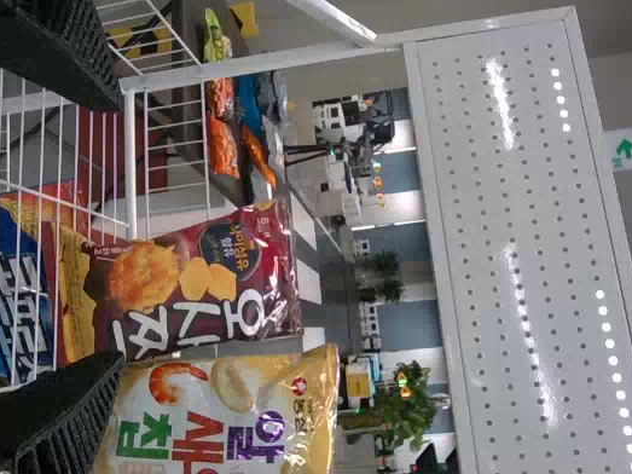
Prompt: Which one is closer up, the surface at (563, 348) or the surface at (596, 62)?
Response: The surface at (563, 348)

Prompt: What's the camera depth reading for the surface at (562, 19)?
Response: 513 millimeters

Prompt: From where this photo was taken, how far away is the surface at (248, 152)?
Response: 1695 millimeters

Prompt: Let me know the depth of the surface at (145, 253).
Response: 448 millimeters

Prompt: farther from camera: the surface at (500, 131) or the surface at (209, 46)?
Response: The surface at (209, 46)

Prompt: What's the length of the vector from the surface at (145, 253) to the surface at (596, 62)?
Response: 2631 millimeters

